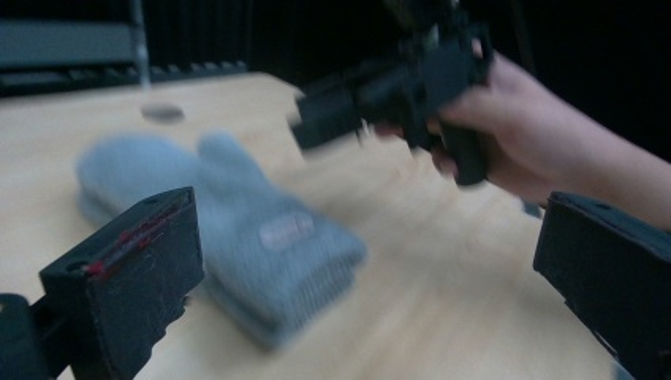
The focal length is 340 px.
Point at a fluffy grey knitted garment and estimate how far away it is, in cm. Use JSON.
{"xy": [282, 257], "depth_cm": 20.5}
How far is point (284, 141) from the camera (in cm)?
44.3
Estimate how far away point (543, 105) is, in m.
0.216
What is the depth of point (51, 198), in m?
0.278
